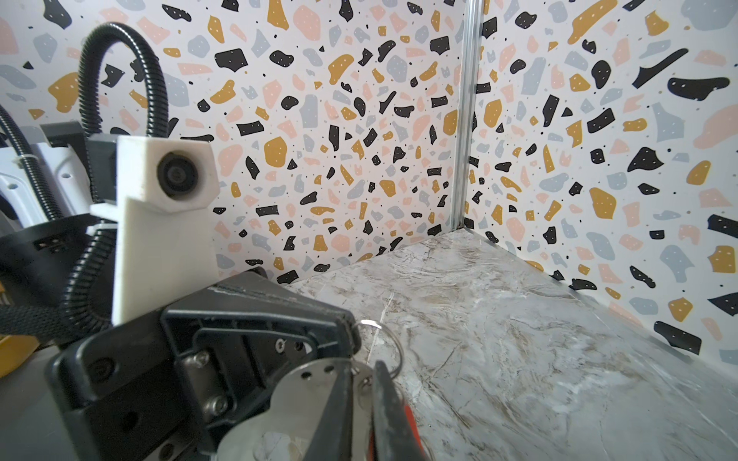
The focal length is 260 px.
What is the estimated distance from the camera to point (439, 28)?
65.8 centimetres

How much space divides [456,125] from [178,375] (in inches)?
32.70

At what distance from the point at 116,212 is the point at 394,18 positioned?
70.5cm

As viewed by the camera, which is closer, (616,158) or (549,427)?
(549,427)

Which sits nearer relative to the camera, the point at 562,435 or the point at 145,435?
the point at 145,435

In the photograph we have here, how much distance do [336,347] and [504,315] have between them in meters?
0.536

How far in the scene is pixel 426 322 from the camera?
1.725ft

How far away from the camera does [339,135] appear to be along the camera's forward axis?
2.186 feet

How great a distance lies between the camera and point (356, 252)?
31.63 inches

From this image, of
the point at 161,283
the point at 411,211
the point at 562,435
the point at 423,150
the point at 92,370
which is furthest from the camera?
the point at 411,211

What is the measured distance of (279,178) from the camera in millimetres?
646

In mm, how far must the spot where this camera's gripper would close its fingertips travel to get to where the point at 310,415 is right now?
26

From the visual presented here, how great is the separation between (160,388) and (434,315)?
502 mm

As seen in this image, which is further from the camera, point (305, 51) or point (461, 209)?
point (461, 209)

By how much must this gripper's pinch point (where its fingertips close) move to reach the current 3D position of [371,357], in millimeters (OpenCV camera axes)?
(17, 169, 373)

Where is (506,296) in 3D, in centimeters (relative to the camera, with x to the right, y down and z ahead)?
(31.6, 14.1, 57.0)

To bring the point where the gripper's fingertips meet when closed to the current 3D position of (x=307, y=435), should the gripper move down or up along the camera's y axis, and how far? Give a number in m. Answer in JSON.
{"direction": "down", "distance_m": 0.025}

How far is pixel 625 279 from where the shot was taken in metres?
0.503

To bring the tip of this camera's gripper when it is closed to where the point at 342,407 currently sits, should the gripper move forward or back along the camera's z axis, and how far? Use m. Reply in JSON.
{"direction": "back", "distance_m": 0.023}

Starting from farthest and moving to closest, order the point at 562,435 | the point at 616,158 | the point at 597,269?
the point at 597,269, the point at 616,158, the point at 562,435

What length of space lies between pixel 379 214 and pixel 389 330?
1.188 feet

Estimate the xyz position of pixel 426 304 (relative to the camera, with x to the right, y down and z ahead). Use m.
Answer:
(0.139, 0.157, 0.570)

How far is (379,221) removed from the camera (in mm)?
798

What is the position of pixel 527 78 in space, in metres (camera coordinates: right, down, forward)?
(0.375, -0.321, 0.590)

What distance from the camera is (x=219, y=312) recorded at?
0.347ft

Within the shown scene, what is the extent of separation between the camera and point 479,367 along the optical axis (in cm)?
43.5

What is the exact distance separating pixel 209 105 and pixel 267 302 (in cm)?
58.6
